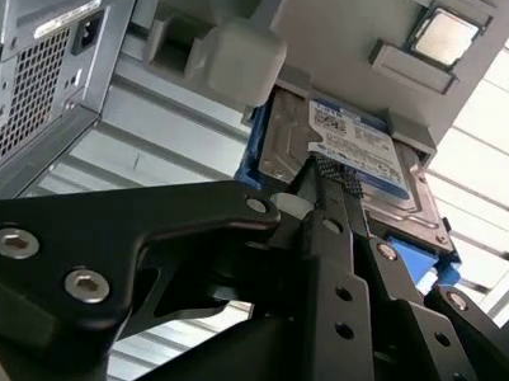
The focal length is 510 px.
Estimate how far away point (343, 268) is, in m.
0.104
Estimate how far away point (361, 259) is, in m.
0.125
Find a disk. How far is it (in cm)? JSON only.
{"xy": [366, 158], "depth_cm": 28.5}
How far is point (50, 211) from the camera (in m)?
0.082
